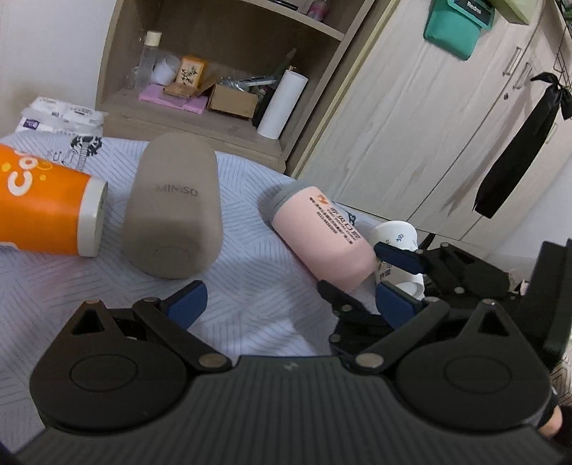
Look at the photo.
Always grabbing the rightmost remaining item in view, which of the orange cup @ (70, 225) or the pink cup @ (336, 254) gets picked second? The orange cup
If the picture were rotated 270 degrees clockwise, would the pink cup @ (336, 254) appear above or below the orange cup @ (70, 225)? Above
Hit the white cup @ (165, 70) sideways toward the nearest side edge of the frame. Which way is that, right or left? Left
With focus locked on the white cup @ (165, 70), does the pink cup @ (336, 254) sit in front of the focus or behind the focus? In front of the focus
